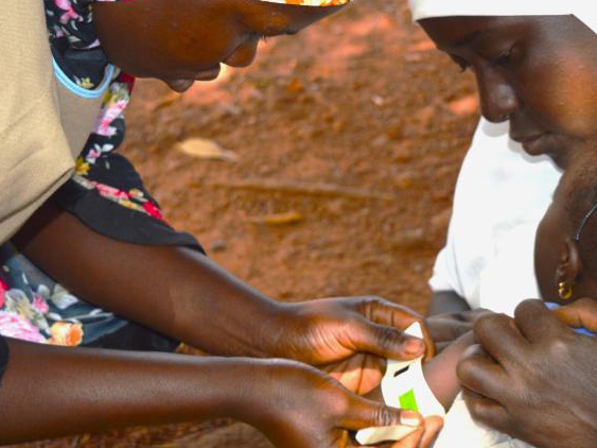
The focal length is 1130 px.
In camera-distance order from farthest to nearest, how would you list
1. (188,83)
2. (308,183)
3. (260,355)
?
(308,183), (260,355), (188,83)

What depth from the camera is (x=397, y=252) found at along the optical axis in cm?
427

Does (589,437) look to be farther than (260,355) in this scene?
No

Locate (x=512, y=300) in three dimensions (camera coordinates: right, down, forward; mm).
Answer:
(510, 184, 2660)

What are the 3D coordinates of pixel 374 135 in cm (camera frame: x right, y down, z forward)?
(34, -39, 495)

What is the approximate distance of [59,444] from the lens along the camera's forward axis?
136 inches

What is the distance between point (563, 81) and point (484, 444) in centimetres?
79

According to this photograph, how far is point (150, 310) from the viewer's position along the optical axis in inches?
108

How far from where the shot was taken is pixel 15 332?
8.95 ft

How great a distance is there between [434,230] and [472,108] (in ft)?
3.00

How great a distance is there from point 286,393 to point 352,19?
4025 mm

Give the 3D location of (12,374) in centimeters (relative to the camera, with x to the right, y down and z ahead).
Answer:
(-52, 27, 211)

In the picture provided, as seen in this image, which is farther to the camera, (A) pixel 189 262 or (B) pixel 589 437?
(A) pixel 189 262

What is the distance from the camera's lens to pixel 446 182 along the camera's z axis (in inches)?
182

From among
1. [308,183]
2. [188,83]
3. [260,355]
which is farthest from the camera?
[308,183]

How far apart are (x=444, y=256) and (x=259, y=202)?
170 centimetres

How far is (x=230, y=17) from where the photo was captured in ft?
6.49

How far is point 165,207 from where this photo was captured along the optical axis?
461cm

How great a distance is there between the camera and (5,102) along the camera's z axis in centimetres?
179

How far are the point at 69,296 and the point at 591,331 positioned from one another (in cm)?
133

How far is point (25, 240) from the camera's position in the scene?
9.03 feet

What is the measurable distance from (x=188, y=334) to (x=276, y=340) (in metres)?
0.28

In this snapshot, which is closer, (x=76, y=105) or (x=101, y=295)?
(x=76, y=105)
